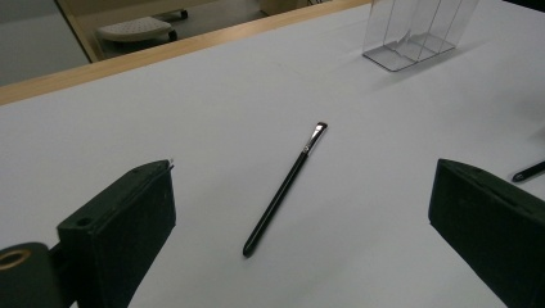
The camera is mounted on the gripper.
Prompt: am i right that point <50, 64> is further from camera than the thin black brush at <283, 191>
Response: Yes.

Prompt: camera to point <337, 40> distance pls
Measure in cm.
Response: Close to 40.5 centimeters.

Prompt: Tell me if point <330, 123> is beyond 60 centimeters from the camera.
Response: No.

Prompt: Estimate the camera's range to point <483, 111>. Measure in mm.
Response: Its depth is about 289 millimeters.

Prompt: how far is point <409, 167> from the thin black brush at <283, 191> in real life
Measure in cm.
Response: Approximately 11.3 centimeters.

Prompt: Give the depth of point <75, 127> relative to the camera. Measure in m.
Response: It's about 0.291 meters away.

